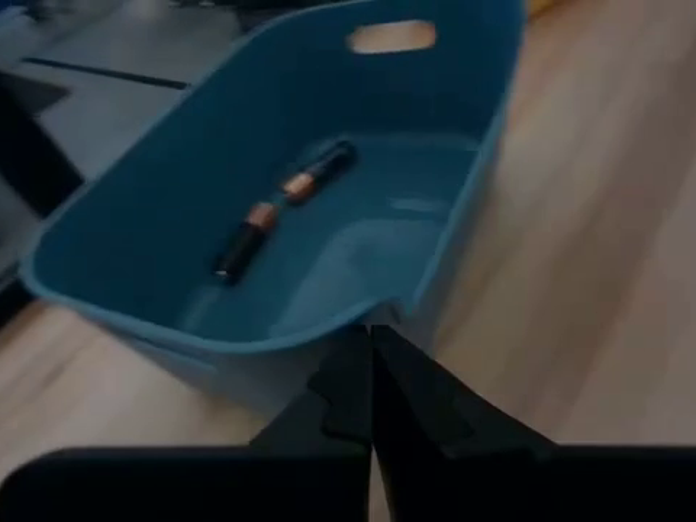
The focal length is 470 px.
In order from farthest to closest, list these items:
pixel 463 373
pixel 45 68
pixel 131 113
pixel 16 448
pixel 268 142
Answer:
pixel 45 68, pixel 131 113, pixel 268 142, pixel 16 448, pixel 463 373

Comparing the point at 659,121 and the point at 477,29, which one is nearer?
the point at 477,29

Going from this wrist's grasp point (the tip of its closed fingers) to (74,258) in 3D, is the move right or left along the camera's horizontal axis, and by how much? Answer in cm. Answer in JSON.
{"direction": "left", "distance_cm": 11.1}

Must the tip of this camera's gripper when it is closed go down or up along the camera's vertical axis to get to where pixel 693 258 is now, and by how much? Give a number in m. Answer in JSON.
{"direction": "up", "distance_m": 0.021}

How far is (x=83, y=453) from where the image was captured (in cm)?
3.4

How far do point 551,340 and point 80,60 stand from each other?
4.026 m

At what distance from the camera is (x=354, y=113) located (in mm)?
285

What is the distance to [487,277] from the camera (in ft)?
0.689

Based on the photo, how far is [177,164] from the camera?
22.2cm

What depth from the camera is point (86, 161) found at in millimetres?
2209

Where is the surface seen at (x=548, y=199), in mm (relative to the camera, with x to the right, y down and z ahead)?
(97, -30, 234)

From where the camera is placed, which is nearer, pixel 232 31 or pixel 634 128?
pixel 634 128

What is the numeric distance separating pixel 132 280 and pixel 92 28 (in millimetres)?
4590

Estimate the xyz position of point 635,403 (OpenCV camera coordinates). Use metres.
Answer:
(0.096, 0.048, 0.161)

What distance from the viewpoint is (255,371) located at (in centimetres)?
12.3

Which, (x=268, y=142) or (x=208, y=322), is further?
(x=268, y=142)

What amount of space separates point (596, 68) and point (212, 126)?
0.780ft

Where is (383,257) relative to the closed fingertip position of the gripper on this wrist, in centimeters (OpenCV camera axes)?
(1.3, -2.2, 12.1)

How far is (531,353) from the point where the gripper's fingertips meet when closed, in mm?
98

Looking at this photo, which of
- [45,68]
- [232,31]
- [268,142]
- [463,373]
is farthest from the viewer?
[45,68]

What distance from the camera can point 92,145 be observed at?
230.7 cm

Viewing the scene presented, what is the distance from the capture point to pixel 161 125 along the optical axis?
211 millimetres

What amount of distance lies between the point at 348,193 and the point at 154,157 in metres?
0.107

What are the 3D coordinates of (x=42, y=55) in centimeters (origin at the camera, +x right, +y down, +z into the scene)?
(-244.2, -164.2, 360.6)

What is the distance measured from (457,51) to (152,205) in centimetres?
16.8

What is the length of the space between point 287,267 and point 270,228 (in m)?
0.031

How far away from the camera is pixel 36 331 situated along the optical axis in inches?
9.96
